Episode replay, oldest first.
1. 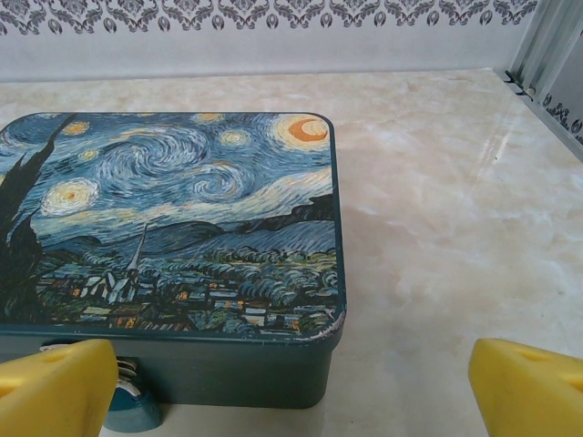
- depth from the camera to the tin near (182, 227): 13.8 centimetres.
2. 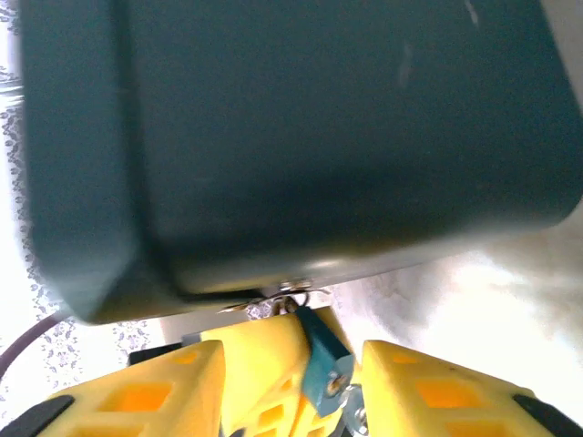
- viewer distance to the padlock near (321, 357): 10.5 centimetres.
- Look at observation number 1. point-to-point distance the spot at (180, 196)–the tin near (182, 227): 1.8 centimetres.
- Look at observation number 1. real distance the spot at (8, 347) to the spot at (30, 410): 6.8 centimetres.
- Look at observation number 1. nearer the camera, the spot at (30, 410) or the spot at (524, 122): The spot at (30, 410).
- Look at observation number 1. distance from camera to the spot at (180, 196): 15.0 centimetres.
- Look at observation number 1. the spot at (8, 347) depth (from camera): 11.7 centimetres.
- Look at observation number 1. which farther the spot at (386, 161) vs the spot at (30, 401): The spot at (386, 161).
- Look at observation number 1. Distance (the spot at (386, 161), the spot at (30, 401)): 26.6 centimetres.
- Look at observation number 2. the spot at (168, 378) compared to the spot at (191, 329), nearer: The spot at (168, 378).
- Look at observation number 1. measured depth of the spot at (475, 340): 18.3 centimetres.
